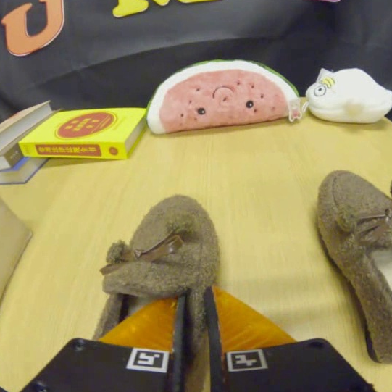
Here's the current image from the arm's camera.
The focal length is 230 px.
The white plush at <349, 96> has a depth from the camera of 344 mm.
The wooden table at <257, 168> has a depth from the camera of 336 mm.
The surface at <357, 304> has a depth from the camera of 141 mm.
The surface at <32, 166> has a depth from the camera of 422 mm.
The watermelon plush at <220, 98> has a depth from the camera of 389 mm.
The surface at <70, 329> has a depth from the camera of 149 mm.
